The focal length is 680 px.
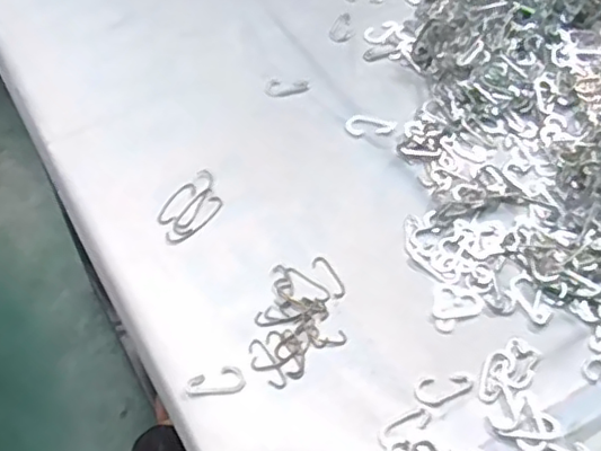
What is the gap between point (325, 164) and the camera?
532mm

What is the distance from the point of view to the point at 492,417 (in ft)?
1.381

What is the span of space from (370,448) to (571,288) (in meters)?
0.180

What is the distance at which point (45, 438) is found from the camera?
3.984 ft

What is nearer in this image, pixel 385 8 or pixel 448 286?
pixel 448 286

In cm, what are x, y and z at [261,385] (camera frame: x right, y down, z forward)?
(-2.5, 10.0, 42.4)

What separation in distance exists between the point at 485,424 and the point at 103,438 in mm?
964

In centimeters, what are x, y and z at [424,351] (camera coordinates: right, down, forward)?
(8.1, 8.2, 44.5)

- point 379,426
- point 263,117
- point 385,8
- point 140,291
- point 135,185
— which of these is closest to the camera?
point 379,426

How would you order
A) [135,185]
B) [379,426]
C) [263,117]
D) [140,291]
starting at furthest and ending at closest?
[263,117]
[135,185]
[140,291]
[379,426]

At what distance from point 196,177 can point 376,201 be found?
138mm

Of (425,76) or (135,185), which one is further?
(425,76)

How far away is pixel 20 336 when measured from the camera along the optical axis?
130.2 cm

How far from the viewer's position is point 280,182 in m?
0.518

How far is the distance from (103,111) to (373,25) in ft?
0.873

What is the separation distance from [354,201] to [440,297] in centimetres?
9.8

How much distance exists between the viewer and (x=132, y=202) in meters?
0.501

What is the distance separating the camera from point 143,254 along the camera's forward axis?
1.567 feet

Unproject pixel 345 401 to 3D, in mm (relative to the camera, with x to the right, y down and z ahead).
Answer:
(28, 110, 422)

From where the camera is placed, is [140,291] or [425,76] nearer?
[140,291]

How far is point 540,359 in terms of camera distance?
0.445 m

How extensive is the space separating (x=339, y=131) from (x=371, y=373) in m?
0.210

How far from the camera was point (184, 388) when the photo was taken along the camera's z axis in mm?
417
